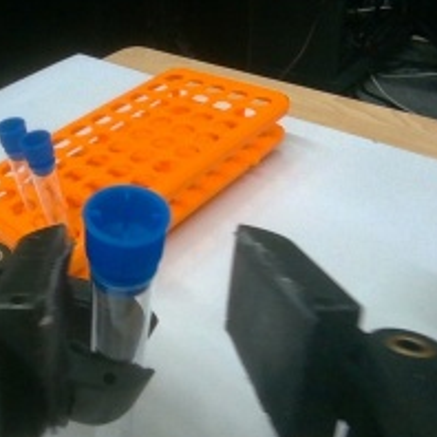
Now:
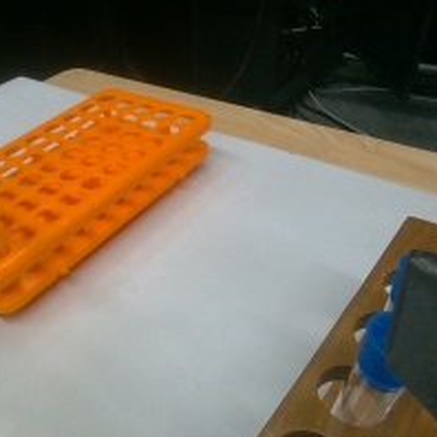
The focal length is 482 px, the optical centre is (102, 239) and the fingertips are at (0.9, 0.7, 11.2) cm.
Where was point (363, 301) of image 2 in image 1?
out of view
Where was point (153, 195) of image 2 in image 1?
[224, 181]
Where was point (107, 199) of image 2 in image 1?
[179, 184]
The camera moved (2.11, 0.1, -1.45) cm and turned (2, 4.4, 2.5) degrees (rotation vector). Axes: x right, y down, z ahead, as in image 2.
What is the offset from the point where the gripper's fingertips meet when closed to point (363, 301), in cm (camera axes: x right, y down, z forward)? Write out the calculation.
Match in image 1: out of view, so can't triangulate
Depth by eye ≈ 18.4 cm
Right of the camera = (x - centre x) * depth / focal length = (363 - 102) * 18.4 / 482 = 10.0 cm
Down from the camera = (y - centre y) * depth / focal length = (301 - 239) * 18.4 / 482 = 2.4 cm
Offset = (right, down, depth) - fingertips = (10.0, 2.4, 18.4) - (0.9, 0.7, 11.2) = (9.1, 1.7, 7.2) cm
If I closed now, would that point be between the fingertips? no
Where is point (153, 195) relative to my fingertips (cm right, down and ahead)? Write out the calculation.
Match in image 1: (224, 181)
Lens distortion: small
With the camera's turn undone = (224, 181) rotated by (-2, -4.4, -2.5) degrees = (183, 194)
Shift in x = 183 - 153 = 30 px
Pixels from centre = 183 - 102 = 81 px
Depth = (focal length * move right - pixels from centre * move ahead) / shift = (482 * 2.11 - 81 * (-1.45)) / 30 = (1017.02 - (-117.45)) / 30 = 1134.47 / 30 = 37.8 cm
Right of the camera = (x - centre x) * depth / focal length = (153 - 102) * 37.8 / 482 = 4.0 cm
Down from the camera = (y - centre y) * depth / focal length = (195 - 239) * 37.8 / 482 = -3.5 cm
Offset = (right, down, depth) - fingertips = (4.0, -3.5, 37.8) - (0.9, 0.7, 11.2) = (3.1, -4.2, 26.6) cm
If I closed now, would that point be between the fingertips? no
